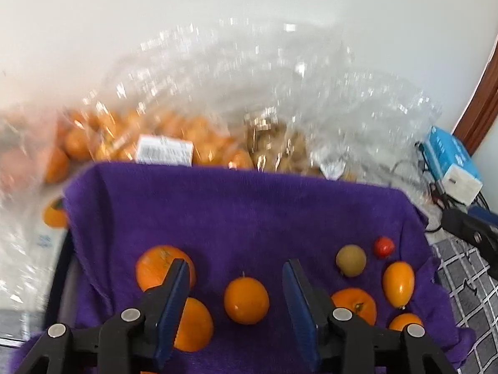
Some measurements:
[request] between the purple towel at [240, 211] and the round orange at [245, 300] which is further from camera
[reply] The purple towel, it's more distant.
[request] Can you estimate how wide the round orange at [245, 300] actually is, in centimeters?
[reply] Close to 3.1 cm.
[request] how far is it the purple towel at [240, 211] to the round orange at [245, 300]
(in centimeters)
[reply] It's about 9.1 cm.
